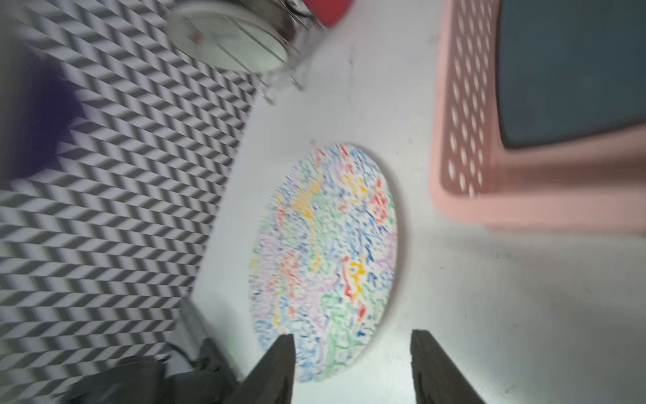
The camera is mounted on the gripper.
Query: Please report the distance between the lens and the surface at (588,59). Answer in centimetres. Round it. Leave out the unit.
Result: 14
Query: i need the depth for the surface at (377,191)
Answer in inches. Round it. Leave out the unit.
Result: 9
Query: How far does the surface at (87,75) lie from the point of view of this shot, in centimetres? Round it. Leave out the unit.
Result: 42
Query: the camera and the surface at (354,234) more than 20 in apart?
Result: No.
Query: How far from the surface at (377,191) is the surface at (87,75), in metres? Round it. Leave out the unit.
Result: 0.58
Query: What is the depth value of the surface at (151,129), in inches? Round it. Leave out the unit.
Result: 19
